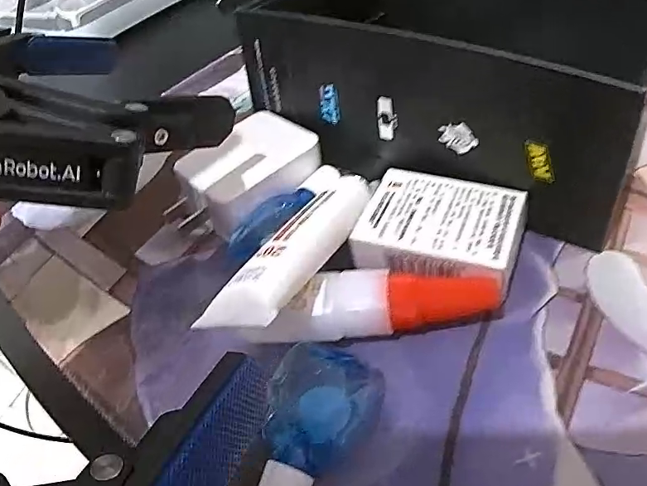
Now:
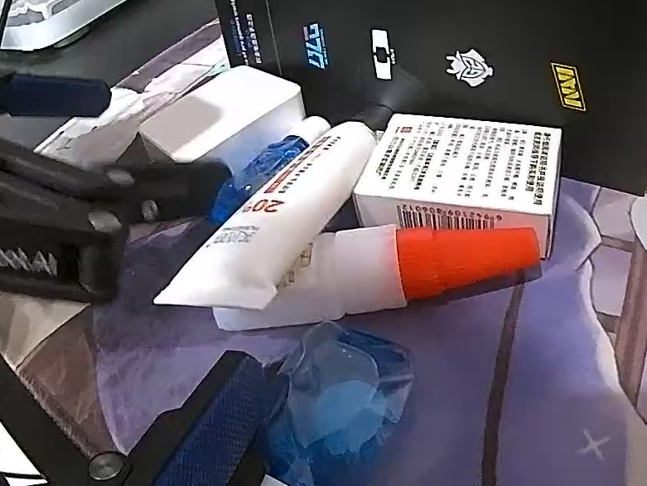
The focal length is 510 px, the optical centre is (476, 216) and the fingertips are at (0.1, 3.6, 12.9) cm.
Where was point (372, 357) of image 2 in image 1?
[341, 369]
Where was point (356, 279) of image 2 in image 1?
[354, 311]
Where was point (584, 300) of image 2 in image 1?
[536, 340]
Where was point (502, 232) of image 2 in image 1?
[467, 281]
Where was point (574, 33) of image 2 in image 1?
[547, 118]
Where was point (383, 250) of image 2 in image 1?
[376, 289]
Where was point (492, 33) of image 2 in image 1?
[478, 111]
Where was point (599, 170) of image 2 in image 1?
[563, 229]
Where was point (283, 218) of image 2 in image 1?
[286, 258]
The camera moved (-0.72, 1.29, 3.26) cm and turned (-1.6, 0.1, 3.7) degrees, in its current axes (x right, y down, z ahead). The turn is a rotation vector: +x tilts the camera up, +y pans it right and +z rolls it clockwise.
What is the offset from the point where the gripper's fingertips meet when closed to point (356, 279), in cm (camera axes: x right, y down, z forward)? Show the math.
Match in image 1: (354, 311)
Lens distortion: too large to triangulate
Depth ~ 11.9 cm
Right of the camera = (x - centre x) * depth / focal length = (356 - 476) * 11.9 / 510 = -2.8 cm
Down from the camera = (y - centre y) * depth / focal length = (279 - 216) * 11.9 / 510 = 1.5 cm
Offset = (right, down, depth) - fingertips = (-2.8, 1.5, 11.9) - (0.1, 3.6, 12.9) = (-2.9, -2.1, -1.0) cm
Between the fingers? no
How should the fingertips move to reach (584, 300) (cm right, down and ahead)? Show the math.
Match in image 1: (536, 340)
Lens distortion: small
Corrected for the turn = (536, 340) rotated by (1.6, -0.1, -3.7) degrees = (542, 321)
Parallax in x = 542 - 584 = -42 px
Pixels from centre = 542 - 476 = 66 px
Depth = (focal length * move right - pixels from centre * move ahead) / parallax = (510 * (-0.72) - 66 * 3.26) / (-42) = (-367.2 - 215.16) / (-42) = -582.36 / (-42) = 13.9 cm
Right of the camera = (x - centre x) * depth / focal length = (584 - 476) * 13.9 / 510 = 2.9 cm
Down from the camera = (y - centre y) * depth / focal length = (300 - 216) * 13.9 / 510 = 2.3 cm
Offset = (right, down, depth) - fingertips = (2.9, 2.3, 13.9) - (0.1, 3.6, 12.9) = (2.8, -1.3, 1.0) cm
Between the fingers? maybe
